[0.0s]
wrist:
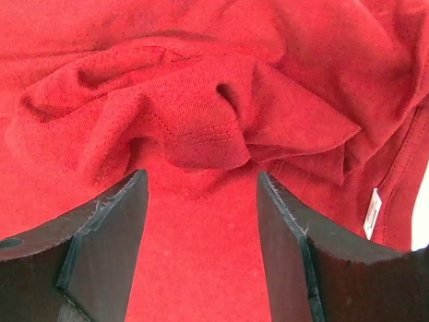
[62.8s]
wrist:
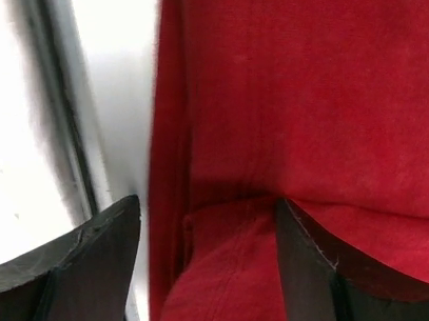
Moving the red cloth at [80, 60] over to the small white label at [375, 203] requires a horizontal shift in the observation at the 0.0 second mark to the right.
